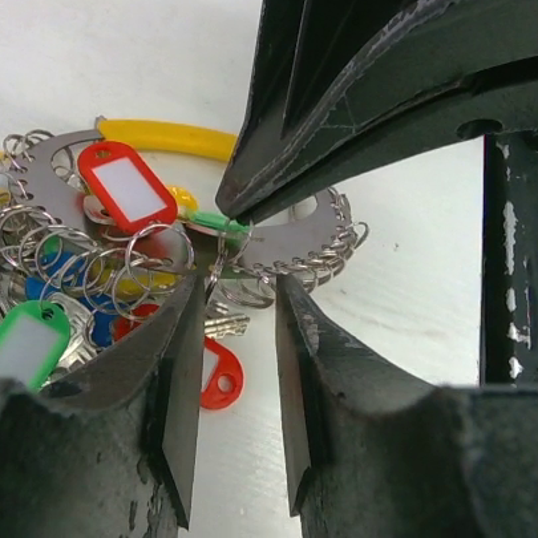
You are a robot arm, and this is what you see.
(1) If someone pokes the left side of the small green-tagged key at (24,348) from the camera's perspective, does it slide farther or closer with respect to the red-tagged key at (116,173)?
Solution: Closer.
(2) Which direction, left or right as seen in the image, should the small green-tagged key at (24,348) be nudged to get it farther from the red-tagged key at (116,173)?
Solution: Left.
